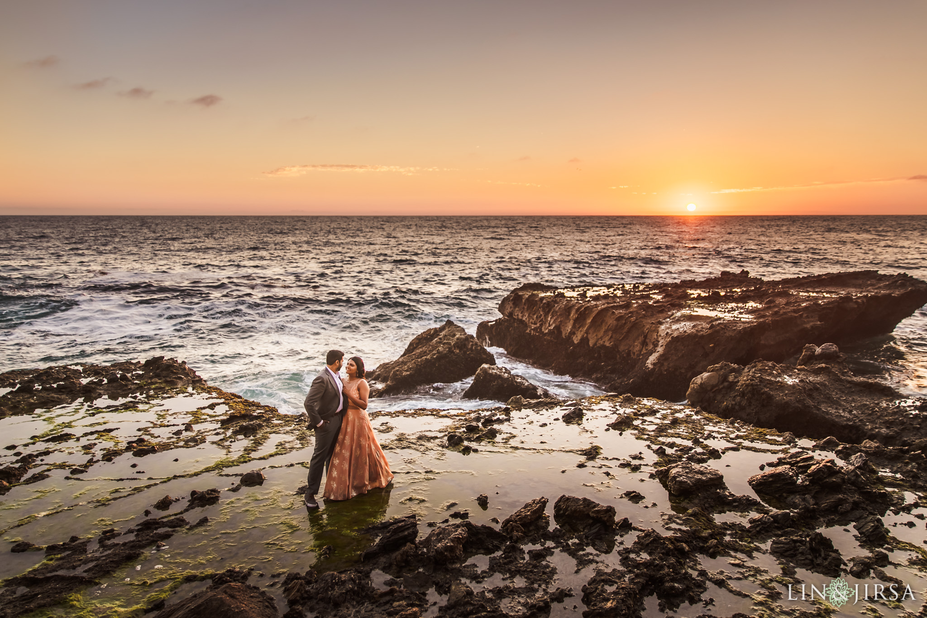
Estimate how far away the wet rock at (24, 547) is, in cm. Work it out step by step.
Edges: (10, 550), (42, 546)
Actual size ≈ 39.7 cm
Size in pixels = sqrt((42 - 10)^2 + (550 - 546)^2) = 32 px
Focal length ≈ 470 px
Distance = focal length * actual size / size in pixels = 470 * 39.7 / 32 = 583.1 cm
